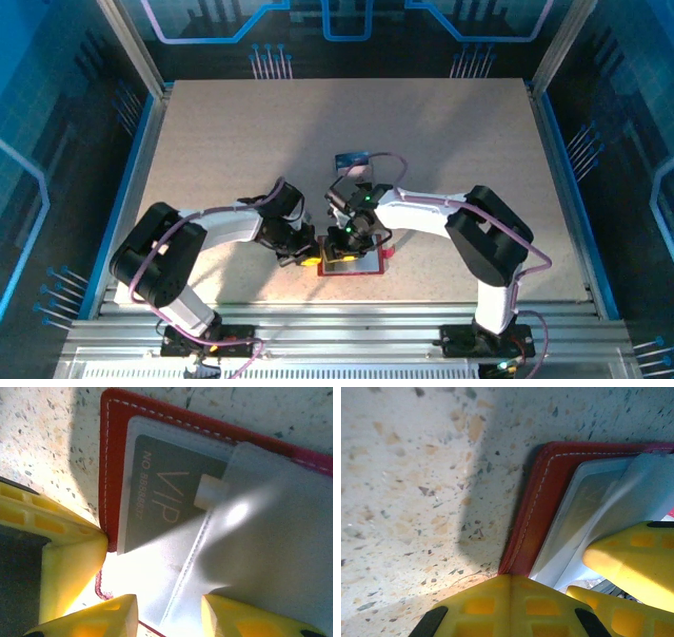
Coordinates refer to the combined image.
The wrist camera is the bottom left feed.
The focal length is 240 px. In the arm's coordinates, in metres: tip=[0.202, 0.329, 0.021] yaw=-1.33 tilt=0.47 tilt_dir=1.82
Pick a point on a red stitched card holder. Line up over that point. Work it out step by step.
Red stitched card holder: at (111, 458)
Where the gripper would land: (176, 597)
Offset right in the picture ≈ -0.025 m
Offset up in the picture ≈ 0.053 m
Picture right, in the arm's axes = (cos(yaw), sin(yaw)) = (cos(-1.33), sin(-1.33)) = (0.238, -0.971)
Picture up, in the arm's axes = (-sin(yaw), cos(yaw)) = (0.971, 0.238)
Move = offset right × picture right + offset up × picture up = -0.025 × (0.238, -0.971) + 0.053 × (0.971, 0.238) = (0.046, 0.037) m
Goal = tip + move = (0.202, 0.329) + (0.046, 0.037) = (0.248, 0.366) m
Length of the move = √(0.046² + 0.037²) = 0.059 m
Lined up to begin with (within 0.02 m)? 0.059 ≥ 0.02, so no
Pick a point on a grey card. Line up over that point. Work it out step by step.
Grey card: at (159, 489)
Where the gripper would land: (176, 597)
Offset right in the picture ≈ -0.005 m
Offset up in the picture ≈ 0.046 m
Picture right, in the arm's axes = (cos(yaw), sin(yaw)) = (cos(-1.33), sin(-1.33)) = (0.238, -0.971)
Picture up, in the arm's axes = (-sin(yaw), cos(yaw)) = (0.971, 0.238)
Move = offset right × picture right + offset up × picture up = -0.005 × (0.238, -0.971) + 0.046 × (0.971, 0.238) = (0.043, 0.016) m
Goal = tip + move = (0.202, 0.329) + (0.043, 0.016) = (0.245, 0.345) m
Length of the move = √(0.043² + 0.016²) = 0.046 m
Lined up to begin with (within 0.02 m)? 0.046 ≥ 0.02, so no
